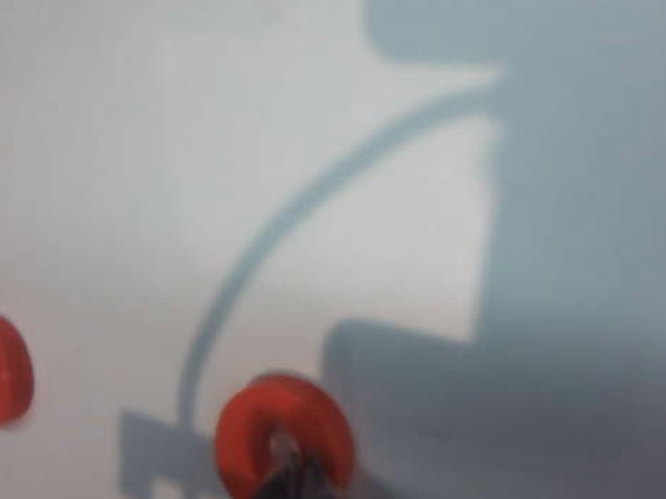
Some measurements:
Give me the range from the camera to the surface at (x=638, y=48).
A. 17.0 centimetres
B. 1.6 centimetres
C. 3.5 centimetres
D. 7.8 centimetres
Answer: D. 7.8 centimetres
Give me the range from the camera to the surface at (x=133, y=98).
A. 5.8 centimetres
B. 2.9 centimetres
C. 22.8 centimetres
D. 11.5 centimetres
Answer: D. 11.5 centimetres
Give me the range from the camera to the surface at (x=505, y=480).
A. 9.5 centimetres
B. 24.1 centimetres
C. 38.3 centimetres
D. 15.1 centimetres
Answer: A. 9.5 centimetres
Give me the range from the camera to the surface at (x=354, y=70).
A. 18.1 centimetres
B. 5.0 centimetres
C. 9.5 centimetres
D. 34.4 centimetres
Answer: C. 9.5 centimetres
